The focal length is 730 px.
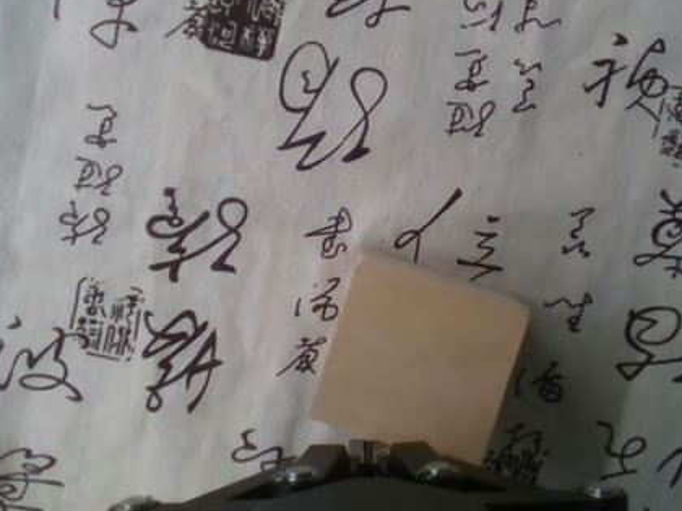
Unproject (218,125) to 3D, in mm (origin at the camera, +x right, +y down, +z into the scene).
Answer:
(-51, -54, 307)

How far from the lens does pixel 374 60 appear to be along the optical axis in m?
0.301

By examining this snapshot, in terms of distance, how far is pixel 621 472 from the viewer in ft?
0.994

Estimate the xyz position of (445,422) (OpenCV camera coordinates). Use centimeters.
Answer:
(3.5, 5.6, 24.6)

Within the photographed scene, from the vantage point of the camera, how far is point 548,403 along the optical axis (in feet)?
0.996

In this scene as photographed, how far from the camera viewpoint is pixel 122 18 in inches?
12.10

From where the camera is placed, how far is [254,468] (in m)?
0.312

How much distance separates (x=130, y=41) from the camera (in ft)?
1.010

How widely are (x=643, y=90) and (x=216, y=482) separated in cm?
24.1

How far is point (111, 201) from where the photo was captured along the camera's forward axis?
31.2cm

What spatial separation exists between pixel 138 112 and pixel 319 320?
114 mm

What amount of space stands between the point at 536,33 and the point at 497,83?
0.084 ft

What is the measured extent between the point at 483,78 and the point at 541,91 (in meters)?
0.025

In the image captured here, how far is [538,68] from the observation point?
0.296m

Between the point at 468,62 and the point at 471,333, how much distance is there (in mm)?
118

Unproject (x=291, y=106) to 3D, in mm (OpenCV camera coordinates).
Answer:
(-20, -62, 305)

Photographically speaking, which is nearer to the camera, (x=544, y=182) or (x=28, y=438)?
(x=544, y=182)

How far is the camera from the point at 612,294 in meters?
0.299

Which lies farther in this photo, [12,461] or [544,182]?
[12,461]

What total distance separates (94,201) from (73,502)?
0.128 metres
